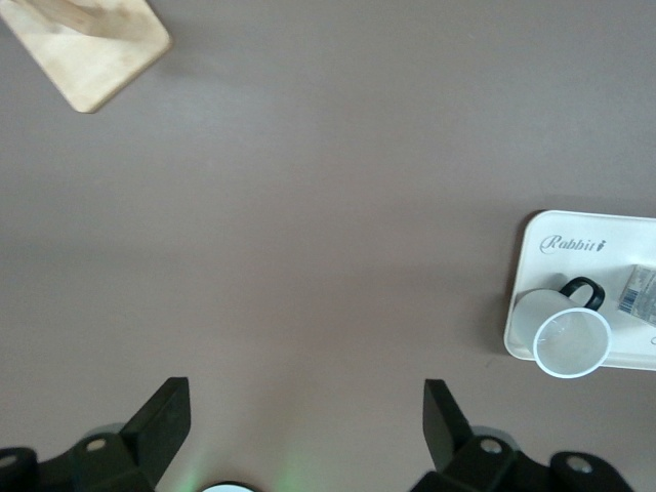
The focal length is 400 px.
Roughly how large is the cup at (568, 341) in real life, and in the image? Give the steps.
Real size ~ 11.2 cm
Endpoints: (552, 290), (579, 376)
Size in pixels = sqrt((579 - 552)**2 + (376 - 290)**2) = 90 px
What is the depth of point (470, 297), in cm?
57.0
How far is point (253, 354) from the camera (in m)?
0.604
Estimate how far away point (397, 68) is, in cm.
50.1
